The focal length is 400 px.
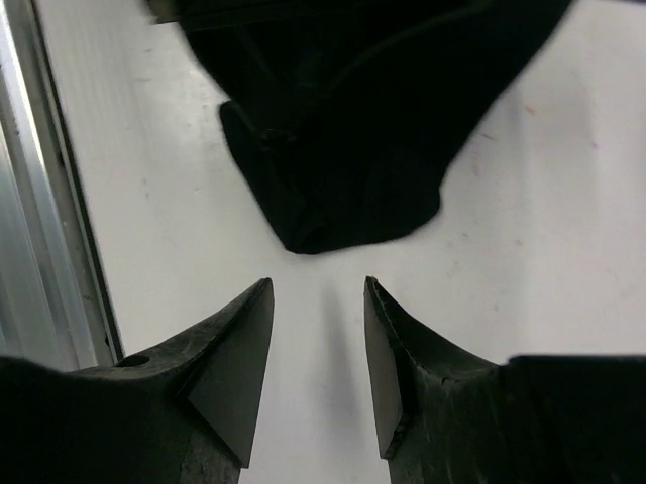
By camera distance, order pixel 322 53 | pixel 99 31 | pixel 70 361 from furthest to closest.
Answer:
1. pixel 70 361
2. pixel 99 31
3. pixel 322 53

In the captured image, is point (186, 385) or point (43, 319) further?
point (43, 319)

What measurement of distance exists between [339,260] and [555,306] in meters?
0.13

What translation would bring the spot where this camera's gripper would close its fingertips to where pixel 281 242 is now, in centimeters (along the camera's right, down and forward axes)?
(-2.2, -1.7, 7.0)

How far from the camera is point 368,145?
0.694ft

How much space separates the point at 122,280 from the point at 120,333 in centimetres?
3.1

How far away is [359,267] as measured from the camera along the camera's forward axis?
22.4cm

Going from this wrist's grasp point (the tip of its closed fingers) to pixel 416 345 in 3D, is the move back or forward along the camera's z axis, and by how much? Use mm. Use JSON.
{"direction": "back", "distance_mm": 64}

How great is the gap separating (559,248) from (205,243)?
201 mm

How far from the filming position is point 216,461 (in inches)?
3.24

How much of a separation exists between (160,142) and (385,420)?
0.613ft

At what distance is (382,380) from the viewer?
0.10 metres

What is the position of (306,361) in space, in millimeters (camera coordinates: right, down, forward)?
(-15, 71, 231)

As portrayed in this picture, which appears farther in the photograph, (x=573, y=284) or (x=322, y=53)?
(x=573, y=284)

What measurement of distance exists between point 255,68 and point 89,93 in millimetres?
114

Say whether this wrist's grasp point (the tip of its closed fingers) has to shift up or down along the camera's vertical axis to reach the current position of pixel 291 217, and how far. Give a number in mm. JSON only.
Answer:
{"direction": "up", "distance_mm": 31}

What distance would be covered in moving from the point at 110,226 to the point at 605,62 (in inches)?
11.21

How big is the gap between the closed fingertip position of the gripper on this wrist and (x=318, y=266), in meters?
0.07

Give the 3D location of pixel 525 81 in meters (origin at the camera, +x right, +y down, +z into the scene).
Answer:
(0.105, -0.086, 0.212)

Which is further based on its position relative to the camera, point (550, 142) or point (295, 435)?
point (295, 435)

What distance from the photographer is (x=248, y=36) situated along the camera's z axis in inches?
5.62

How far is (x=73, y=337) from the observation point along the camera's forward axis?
226 millimetres

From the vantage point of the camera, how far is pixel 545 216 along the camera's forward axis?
0.22 meters

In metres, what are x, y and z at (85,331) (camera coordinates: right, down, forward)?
(-0.141, 0.052, 0.226)

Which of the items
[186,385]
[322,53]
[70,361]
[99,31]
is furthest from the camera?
[70,361]

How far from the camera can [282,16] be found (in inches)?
4.86

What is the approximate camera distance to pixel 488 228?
22.3 centimetres
